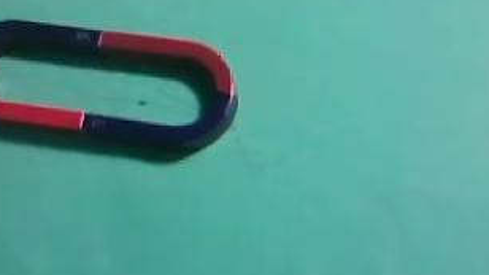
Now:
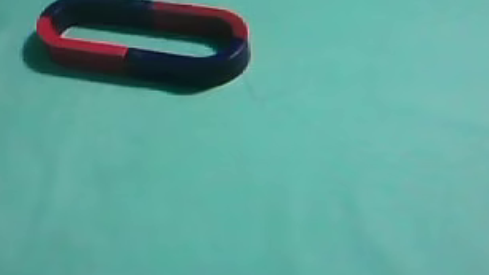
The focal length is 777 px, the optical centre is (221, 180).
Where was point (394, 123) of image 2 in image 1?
[415, 194]
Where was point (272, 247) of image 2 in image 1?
out of view
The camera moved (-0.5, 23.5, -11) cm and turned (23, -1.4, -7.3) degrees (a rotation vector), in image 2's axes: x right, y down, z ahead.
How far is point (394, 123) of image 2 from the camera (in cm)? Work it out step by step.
Match in image 1: (415, 194)
Lens distortion: small
With the camera's turn undone = (415, 194) rotated by (-23, 1.4, 7.3) degrees = (431, 557)
Shift in y = 557 - 123 = 434 px
Pixels from centre = 557 - 180 = 377 px
Depth = (focal length · move down - pixels from centre · move ahead) / shift = (777 · 23.5 - 377 · (-11)) / 434 = (18259.5 - (-4147)) / 434 = 22406.5 / 434 = 51.6 cm
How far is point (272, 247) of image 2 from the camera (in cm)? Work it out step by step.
Match in image 1: out of view, so can't triangulate
Depth ≈ 46.8 cm
